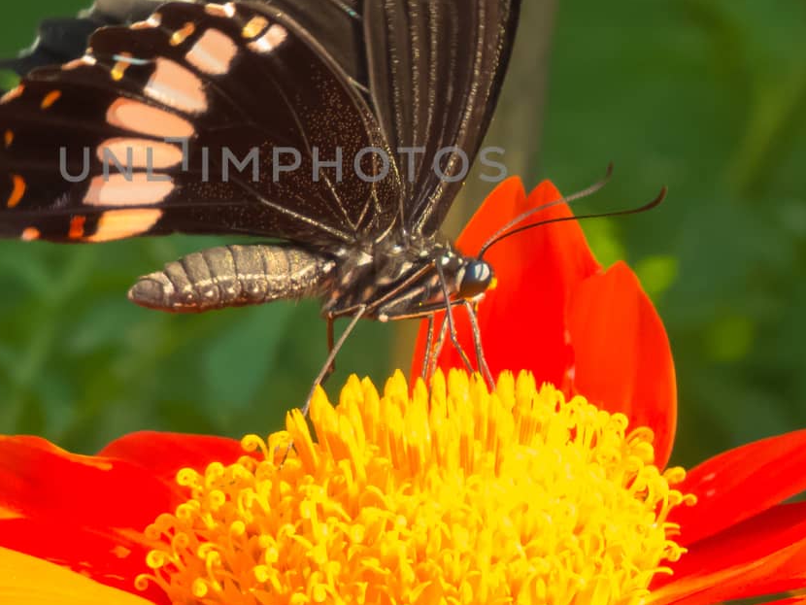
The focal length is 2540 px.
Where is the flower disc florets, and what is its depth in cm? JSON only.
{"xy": [431, 520], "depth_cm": 17.2}
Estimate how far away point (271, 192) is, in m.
0.208
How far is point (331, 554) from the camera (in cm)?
17.3
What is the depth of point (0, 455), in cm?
18.1
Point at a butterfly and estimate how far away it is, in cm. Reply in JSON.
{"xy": [295, 29], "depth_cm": 19.5}
